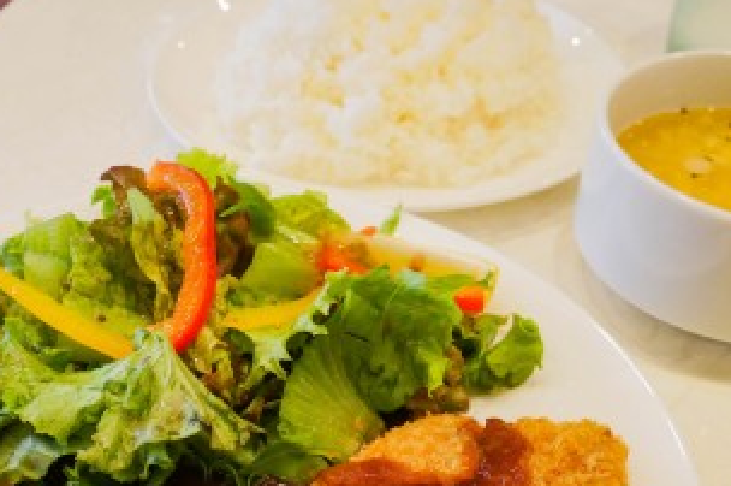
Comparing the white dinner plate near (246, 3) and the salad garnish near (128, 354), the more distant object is the white dinner plate.
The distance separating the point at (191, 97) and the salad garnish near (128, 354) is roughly 158 millimeters.
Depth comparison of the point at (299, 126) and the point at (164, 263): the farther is the point at (299, 126).
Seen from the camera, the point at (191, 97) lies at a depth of 517 millimeters.
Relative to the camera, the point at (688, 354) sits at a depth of 439 millimeters.
